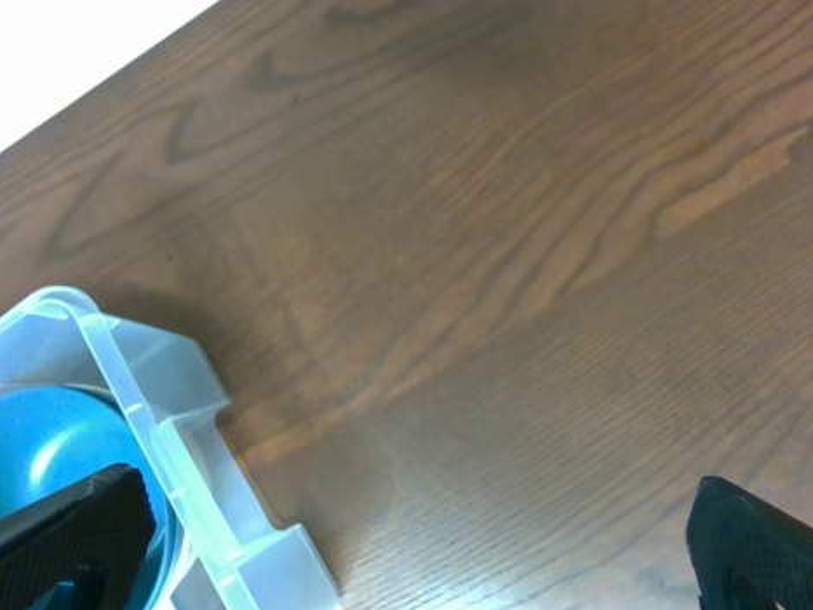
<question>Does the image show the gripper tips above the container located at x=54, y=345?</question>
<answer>No.</answer>
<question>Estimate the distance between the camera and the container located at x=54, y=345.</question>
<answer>352 millimeters.</answer>
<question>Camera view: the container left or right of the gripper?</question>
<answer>Left.</answer>
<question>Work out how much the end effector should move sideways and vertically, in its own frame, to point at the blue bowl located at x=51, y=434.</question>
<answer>253 millimeters to the left, 169 millimeters down.</answer>
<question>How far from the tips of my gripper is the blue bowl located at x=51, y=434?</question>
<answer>392 millimeters.</answer>
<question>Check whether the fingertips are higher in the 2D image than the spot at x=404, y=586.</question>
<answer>Yes.</answer>
